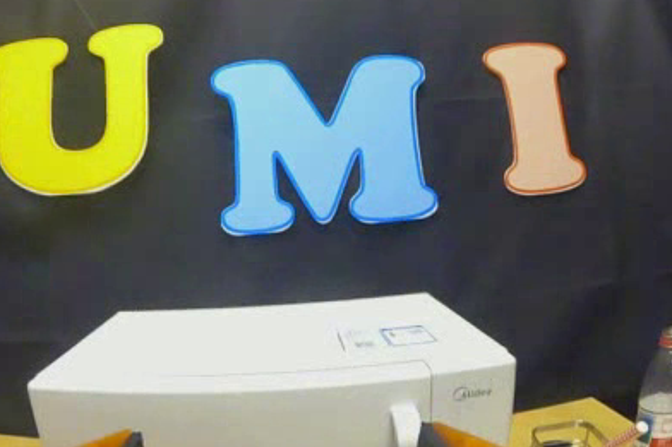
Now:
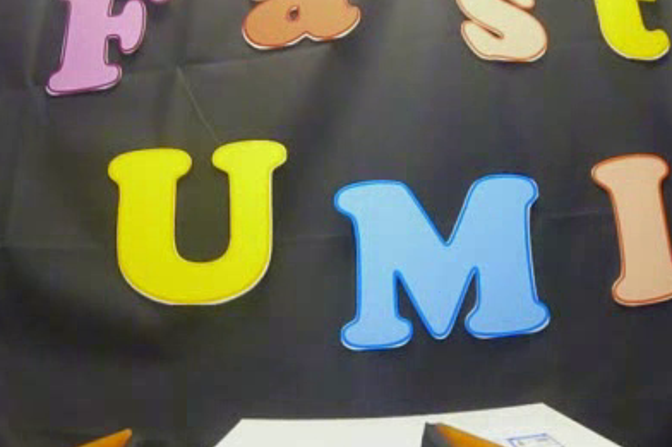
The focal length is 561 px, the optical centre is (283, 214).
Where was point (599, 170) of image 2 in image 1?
[491, 56]
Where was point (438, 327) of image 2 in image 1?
[321, 211]
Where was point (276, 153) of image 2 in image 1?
[153, 36]
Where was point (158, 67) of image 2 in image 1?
out of view
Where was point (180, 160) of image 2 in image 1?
[57, 48]
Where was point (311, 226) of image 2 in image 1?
[187, 108]
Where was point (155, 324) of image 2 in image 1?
[34, 216]
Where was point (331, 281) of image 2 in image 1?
[209, 164]
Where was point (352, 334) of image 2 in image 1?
[232, 219]
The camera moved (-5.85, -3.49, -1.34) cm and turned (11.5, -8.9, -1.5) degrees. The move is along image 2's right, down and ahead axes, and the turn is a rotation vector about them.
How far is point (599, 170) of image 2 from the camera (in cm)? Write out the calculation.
In image 1: (491, 56)
Lens distortion: too large to triangulate
Estimated depth: about 87.4 cm
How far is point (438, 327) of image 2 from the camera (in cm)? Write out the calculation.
In image 1: (321, 211)
Lens distortion: too large to triangulate
Estimated depth: about 83.4 cm
